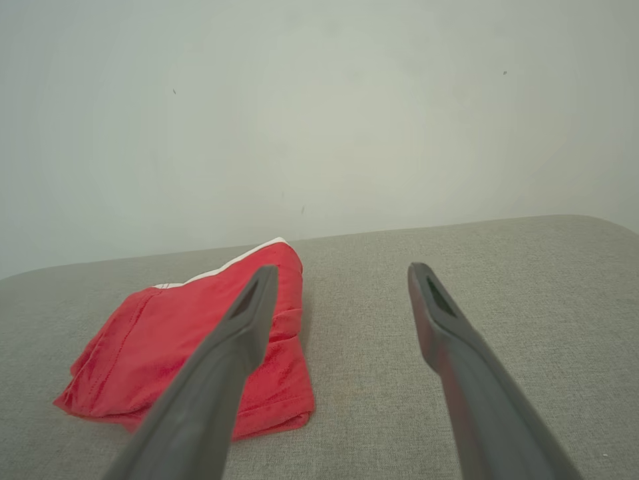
Estimate the camera's range to the spot at pixel column 115, row 263. 561 mm.
Estimate the camera's range to the spot at pixel column 389, row 38. 543 mm.
Estimate the camera's range to the spot at pixel column 409, row 51. 544 mm.
Estimate the camera's range to the spot at pixel column 370, row 74. 565 mm.
Estimate the camera's range to the spot at pixel column 178, row 237. 734 mm.
Estimate the camera's range to the spot at pixel column 125, row 195. 717 mm.
530 mm: is the spot at pixel column 43, row 97 farther than that from the camera? (yes/no) Yes.
